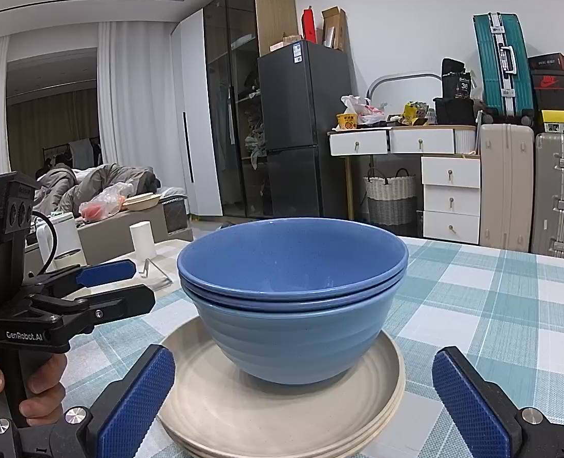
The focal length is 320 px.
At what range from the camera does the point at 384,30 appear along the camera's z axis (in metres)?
2.178

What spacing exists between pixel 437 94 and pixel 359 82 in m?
0.713

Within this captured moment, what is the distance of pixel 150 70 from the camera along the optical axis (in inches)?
134.22

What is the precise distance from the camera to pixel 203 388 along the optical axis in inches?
9.86

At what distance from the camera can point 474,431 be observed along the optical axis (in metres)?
0.065

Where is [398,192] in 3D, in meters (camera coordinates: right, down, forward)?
(0.800, -0.260, 2.061)

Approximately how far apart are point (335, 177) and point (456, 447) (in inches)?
93.28

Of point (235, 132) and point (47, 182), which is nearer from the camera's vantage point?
point (47, 182)

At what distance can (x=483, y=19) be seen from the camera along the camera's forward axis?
127.9 centimetres

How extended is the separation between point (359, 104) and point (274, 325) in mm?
2304

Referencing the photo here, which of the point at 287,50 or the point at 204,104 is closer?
the point at 287,50

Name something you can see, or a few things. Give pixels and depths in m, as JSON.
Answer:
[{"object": "bowls", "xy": [294, 305], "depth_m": 0.175}, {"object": "white cup", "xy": [143, 240], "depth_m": 1.069}]

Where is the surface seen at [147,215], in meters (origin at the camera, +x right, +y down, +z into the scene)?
(-0.658, -0.074, 1.438)

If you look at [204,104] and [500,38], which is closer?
[500,38]

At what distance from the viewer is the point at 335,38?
2.428 metres

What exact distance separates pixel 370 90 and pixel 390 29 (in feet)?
1.944

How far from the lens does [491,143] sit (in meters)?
1.465

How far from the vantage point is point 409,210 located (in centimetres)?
210.2
